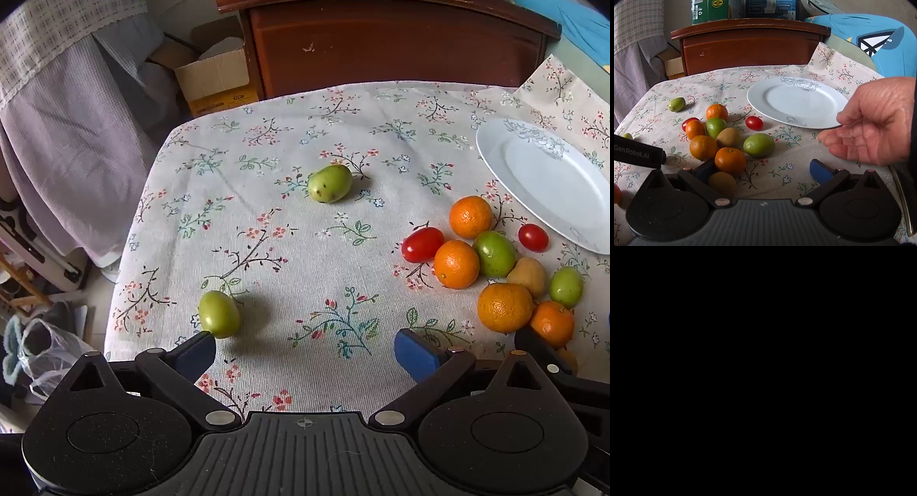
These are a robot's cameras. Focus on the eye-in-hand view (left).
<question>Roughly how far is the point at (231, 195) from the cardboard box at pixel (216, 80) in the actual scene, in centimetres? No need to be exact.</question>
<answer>30 cm</answer>
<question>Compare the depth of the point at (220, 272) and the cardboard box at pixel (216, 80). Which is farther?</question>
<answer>the cardboard box at pixel (216, 80)</answer>
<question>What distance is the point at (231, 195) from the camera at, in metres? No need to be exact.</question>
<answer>0.24 m</answer>
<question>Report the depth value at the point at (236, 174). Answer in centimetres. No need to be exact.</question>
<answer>26 cm</answer>
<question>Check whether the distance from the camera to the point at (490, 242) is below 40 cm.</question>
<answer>yep</answer>
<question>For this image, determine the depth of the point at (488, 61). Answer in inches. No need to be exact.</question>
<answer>11 in</answer>
